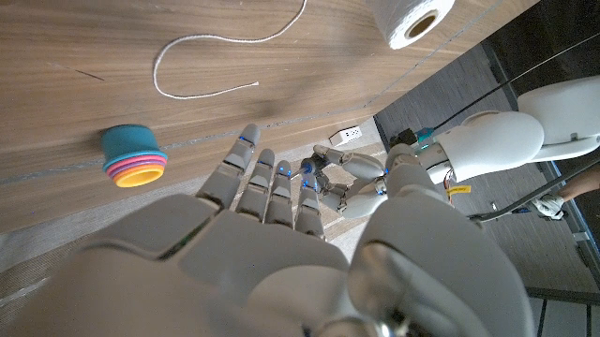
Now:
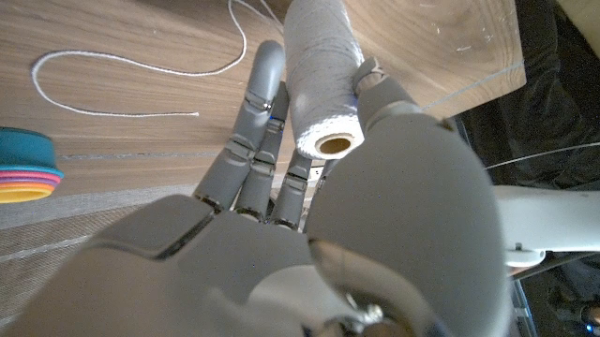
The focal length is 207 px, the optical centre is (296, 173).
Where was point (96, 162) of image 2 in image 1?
[175, 151]
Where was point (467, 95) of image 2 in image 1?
[504, 5]
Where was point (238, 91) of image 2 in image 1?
[292, 51]
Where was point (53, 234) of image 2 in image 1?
hidden
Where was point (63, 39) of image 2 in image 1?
[179, 28]
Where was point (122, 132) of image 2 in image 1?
[199, 114]
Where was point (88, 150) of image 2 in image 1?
[172, 139]
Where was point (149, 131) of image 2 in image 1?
[219, 110]
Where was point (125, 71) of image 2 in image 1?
[213, 49]
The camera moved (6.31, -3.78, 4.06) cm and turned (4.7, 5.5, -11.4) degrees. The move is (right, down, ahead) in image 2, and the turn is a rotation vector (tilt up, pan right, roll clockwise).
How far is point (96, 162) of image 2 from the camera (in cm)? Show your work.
Same point in image 1: (175, 151)
Lens distortion: small
Corrected for the turn = (175, 151) rotated by (-4.7, -5.5, 11.4) degrees = (154, 140)
Disparity in x = 154 - 96 = 58 px
Pixels from centre = 154 - 296 = -142 px
Depth = (focal length · move right - pixels from centre · move ahead) / disparity = (207 · 6.31 - (-142) · 4.06) / 58 = (1306.17 - (-576.52)) / 58 = 1882.69 / 58 = 32.5 cm
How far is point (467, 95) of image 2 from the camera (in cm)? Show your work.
Same point in image 1: (504, 5)
Lens distortion: small, but non-square pixels can throw off triangulation
Estimated depth ≈ 43.7 cm
